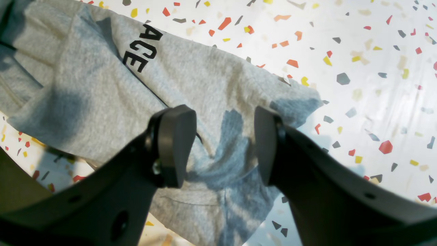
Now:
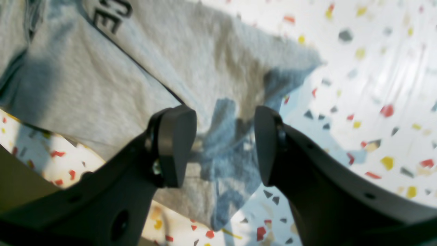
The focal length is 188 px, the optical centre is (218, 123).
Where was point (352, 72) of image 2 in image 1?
[351, 111]
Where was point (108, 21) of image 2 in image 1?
[136, 61]
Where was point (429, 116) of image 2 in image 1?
[426, 153]
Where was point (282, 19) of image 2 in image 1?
[286, 64]
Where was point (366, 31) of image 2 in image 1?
[361, 75]
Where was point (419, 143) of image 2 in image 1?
[418, 178]
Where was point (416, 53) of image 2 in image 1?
[409, 95]
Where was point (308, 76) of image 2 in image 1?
[311, 114]
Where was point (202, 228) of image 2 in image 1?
out of view
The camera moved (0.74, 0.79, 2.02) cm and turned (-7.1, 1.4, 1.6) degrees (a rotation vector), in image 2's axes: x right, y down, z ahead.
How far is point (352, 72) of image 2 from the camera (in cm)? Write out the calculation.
In image 1: (351, 111)
Lens distortion: small
With the camera's turn undone = (351, 111) rotated by (7.1, -1.4, -1.6) degrees = (346, 84)
Parallax in y = 84 - 72 = 12 px
Pixels from centre = 84 - 123 = -39 px
Depth = (focal length * move down - pixels from centre * move ahead) / parallax = (188 * 0.79 - (-39) * 2.02) / 12 = (148.52 - (-78.78)) / 12 = 227.3 / 12 = 18.9 cm
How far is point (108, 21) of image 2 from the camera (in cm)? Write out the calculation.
In image 1: (136, 61)
Lens distortion: small
With the camera's turn undone = (136, 61) rotated by (7.1, -1.4, -1.6) degrees = (124, 36)
Parallax in x = 124 - 108 = 16 px
Pixels from centre = 124 - 218 = -94 px
Depth = (focal length * move right - pixels from centre * move ahead) / parallax = (188 * 0.74 - (-94) * 2.02) / 16 = (139.12 - (-189.88)) / 16 = 329 / 16 = 20.6 cm
